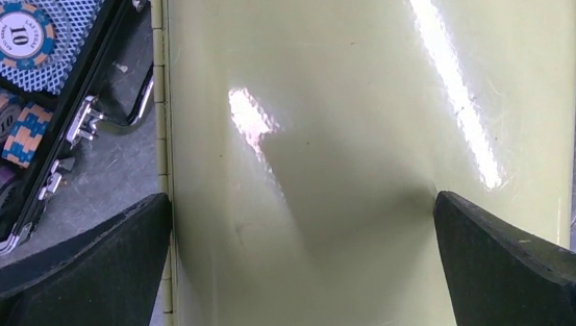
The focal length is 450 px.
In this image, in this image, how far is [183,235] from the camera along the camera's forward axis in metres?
0.15

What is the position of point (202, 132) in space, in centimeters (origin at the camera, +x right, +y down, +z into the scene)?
(-2.6, -0.9, 13.7)

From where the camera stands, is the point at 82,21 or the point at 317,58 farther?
the point at 82,21

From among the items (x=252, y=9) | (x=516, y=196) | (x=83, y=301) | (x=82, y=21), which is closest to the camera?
(x=83, y=301)

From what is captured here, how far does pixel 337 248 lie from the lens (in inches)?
5.77

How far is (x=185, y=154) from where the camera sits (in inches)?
5.56

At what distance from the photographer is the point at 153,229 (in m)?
0.13

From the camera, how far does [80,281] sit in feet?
0.30

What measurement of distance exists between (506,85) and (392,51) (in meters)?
0.05

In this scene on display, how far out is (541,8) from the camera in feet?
0.52

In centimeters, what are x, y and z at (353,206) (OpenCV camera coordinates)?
(2.1, 1.4, 14.6)

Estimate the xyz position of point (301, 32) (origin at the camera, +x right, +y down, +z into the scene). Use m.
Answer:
(0.004, -0.040, 0.137)

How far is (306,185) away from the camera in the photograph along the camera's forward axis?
0.14 m

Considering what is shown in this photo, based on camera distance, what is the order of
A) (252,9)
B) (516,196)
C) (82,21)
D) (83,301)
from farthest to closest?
(82,21) > (516,196) > (252,9) > (83,301)

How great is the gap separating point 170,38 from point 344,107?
0.06 metres

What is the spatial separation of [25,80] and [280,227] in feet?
0.75

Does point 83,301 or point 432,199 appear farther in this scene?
point 432,199

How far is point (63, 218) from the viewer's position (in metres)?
0.33

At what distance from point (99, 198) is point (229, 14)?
0.24 metres

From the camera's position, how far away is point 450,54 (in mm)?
146

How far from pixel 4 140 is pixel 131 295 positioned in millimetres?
218

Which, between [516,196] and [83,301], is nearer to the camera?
[83,301]

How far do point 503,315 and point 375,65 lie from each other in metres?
0.08
